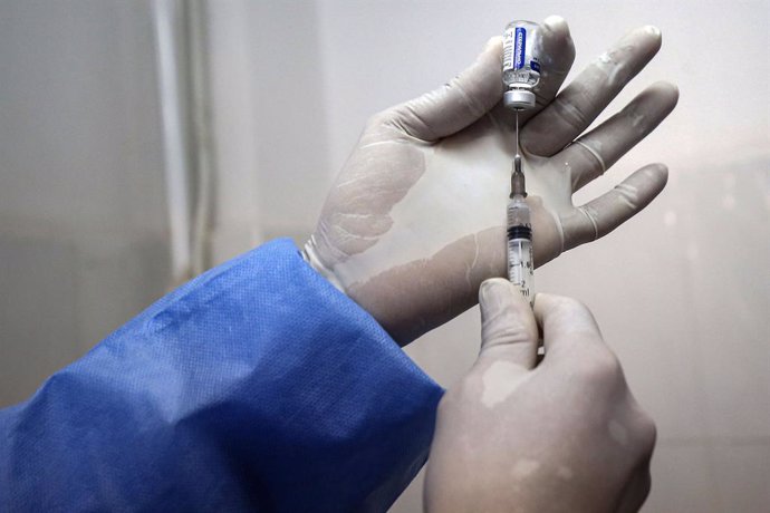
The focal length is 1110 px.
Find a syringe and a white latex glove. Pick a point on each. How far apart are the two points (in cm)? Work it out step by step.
Syringe: at (519, 233), depth ~ 47.3 cm
White latex glove: at (463, 181), depth ~ 50.8 cm
Gap across the image ~ 3.3 cm
Depth gap = 50.8 - 47.3 = 3.5 cm
Distance = sqrt(gap across the image**2 + depth gap**2) = sqrt(3.3**2 + 3.5**2) = 4.8 cm
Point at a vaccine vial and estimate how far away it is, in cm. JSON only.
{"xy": [520, 64], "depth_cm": 47.6}
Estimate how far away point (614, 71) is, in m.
0.510
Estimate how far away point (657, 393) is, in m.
0.599
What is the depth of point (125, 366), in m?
0.446
